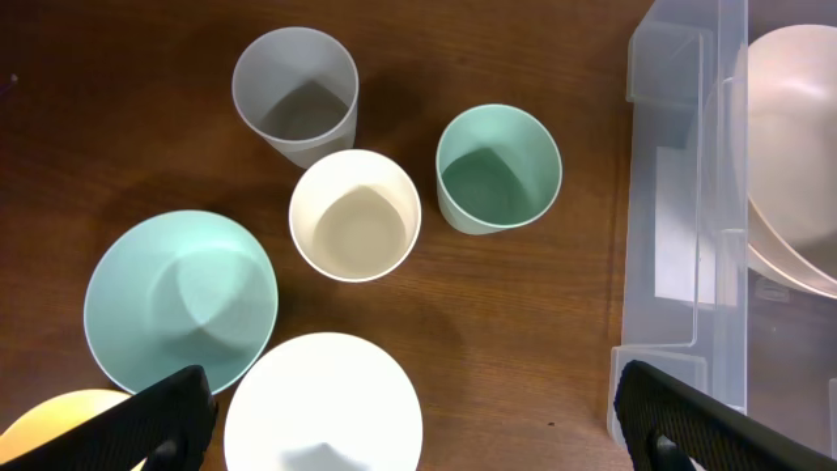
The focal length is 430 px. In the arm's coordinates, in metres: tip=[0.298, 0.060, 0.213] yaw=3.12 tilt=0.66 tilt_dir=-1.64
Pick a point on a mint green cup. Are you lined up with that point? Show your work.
Mint green cup: pixel (498, 156)
Going straight down, the gripper lands at: (405, 344)
Offset right in the picture ≈ 0.066 m
Offset up in the picture ≈ 0.136 m
Picture right, in the arm's axes = (cos(yaw), sin(yaw)) = (cos(3.12), sin(3.12)) = (-1.000, 0.022)
Picture up, in the arm's axes = (-sin(yaw), cos(yaw)) = (-0.022, -1.000)
Move = offset right · picture right + offset up · picture up = 0.066 · (-1.000, 0.022) + 0.136 · (-0.022, -1.000) = (-0.069, -0.135) m
Target = tip + move = (0.298, 0.060) + (-0.069, -0.135) = (0.229, -0.075) m
Distance to move = √((-0.069)² + (-0.135)²) = 0.152 m
Lined up (within 0.02 m)? 0.152 ≥ 0.02, so no
